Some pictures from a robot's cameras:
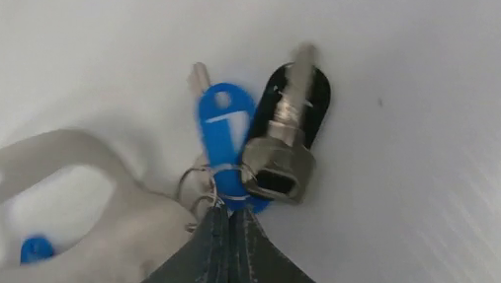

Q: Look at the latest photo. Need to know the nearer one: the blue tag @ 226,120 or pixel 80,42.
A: blue tag @ 226,120
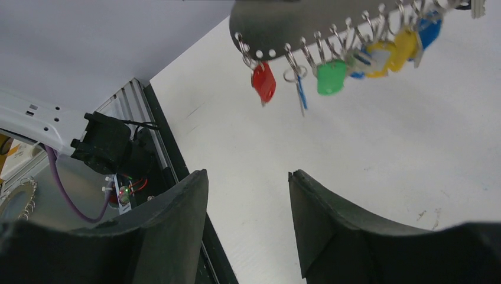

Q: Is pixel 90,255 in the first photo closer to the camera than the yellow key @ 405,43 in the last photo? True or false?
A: False.
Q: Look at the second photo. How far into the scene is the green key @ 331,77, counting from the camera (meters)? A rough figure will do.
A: 0.16
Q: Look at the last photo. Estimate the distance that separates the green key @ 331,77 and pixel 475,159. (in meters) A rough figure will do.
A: 0.25
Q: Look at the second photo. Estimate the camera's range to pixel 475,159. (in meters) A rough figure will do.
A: 0.29
